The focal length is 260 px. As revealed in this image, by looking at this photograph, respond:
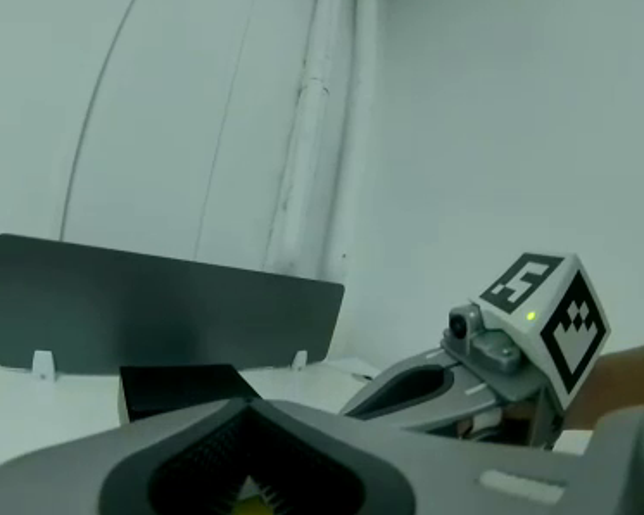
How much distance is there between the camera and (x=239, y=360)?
1.800 feet

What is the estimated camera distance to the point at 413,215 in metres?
0.896

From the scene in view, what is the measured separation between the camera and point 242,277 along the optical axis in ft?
1.699

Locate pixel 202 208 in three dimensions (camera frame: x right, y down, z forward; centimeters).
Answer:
(-27.5, -12.1, 56.4)

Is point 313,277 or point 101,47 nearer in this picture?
point 101,47

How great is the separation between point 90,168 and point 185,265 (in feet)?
0.961

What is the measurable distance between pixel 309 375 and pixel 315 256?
0.355 m

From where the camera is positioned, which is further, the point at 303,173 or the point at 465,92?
the point at 465,92

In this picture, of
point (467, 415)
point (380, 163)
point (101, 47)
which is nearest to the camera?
point (467, 415)

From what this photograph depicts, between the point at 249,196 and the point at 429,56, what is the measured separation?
0.952 metres

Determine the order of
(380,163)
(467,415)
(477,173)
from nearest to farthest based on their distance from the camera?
(467,415)
(477,173)
(380,163)

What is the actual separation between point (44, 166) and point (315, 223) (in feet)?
2.330

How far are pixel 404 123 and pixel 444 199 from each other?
1.130 ft

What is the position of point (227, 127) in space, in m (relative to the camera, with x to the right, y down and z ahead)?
(-0.220, -0.331, 0.583)

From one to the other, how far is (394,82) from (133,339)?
1.266 meters

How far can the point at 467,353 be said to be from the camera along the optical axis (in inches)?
7.23

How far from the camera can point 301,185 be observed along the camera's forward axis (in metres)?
0.651

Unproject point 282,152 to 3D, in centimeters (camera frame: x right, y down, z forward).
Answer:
(-10.2, -29.6, 70.9)

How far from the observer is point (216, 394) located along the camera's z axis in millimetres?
330

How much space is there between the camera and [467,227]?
0.790m

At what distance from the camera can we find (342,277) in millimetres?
797

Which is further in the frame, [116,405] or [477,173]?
[477,173]

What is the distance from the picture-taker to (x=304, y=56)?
72.9 centimetres
